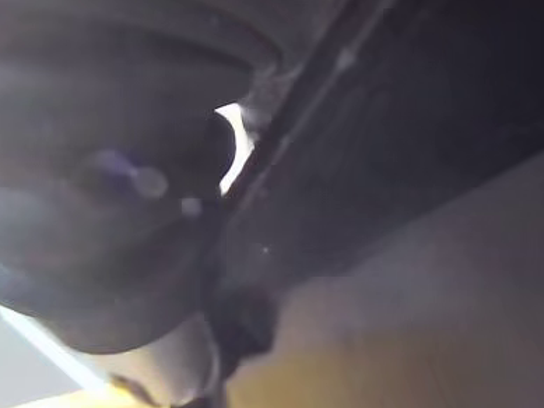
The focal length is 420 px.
Measured from the camera, pixel (273, 187) is 82 mm away.
The z-distance from the camera to pixel (9, 150) is 57 mm.
Along the camera's viewing axis, pixel (430, 0) is 56 mm out.
Pixel (280, 327) sits deeper in the scene than pixel (200, 85), by 21 mm.
In this image, the depth of pixel (290, 63) is roughly 71 mm.
From the lens, pixel (445, 331) is about 56 mm away.
Taking depth into account, pixel (280, 327) and pixel (200, 85) are 50 mm apart.
The vector from pixel (290, 63) to pixel (273, 187) has a length of 22 mm.
